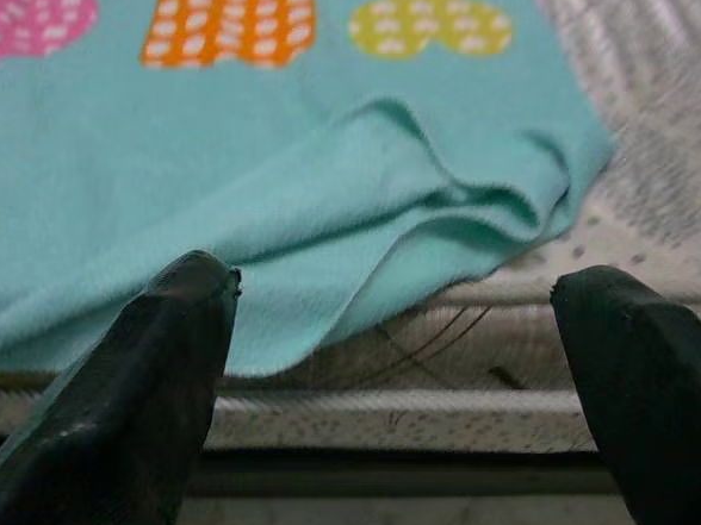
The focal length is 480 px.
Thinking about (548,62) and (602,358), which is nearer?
(602,358)

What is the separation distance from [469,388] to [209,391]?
8.25 inches

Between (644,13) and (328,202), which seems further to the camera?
(644,13)

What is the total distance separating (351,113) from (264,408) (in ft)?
0.602

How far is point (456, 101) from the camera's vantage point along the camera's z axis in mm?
323

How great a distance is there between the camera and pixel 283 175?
27.5 centimetres

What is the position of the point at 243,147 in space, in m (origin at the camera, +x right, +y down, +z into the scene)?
(-0.066, -0.071, 0.300)

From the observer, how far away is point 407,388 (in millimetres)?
268

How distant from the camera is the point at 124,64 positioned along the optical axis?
35.6 cm

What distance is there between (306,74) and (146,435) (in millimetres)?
319

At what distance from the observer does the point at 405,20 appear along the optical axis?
38.4 centimetres

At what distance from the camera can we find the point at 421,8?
1.296 ft

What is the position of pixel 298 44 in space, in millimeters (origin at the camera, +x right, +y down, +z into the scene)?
(-38, -161, 357)

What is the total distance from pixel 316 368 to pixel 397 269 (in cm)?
6.9

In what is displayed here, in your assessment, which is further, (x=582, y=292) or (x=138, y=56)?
(x=138, y=56)

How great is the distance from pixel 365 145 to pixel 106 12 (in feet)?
0.899

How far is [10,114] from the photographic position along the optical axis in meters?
0.324

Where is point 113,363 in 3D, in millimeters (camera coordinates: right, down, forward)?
(-30, 13, 62)

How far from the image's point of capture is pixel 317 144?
0.290m

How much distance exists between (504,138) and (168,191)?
0.203 m

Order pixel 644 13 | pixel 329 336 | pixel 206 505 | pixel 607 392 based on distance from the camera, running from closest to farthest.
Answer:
pixel 607 392 → pixel 329 336 → pixel 644 13 → pixel 206 505

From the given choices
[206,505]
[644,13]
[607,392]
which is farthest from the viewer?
[206,505]

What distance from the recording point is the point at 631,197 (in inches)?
11.05
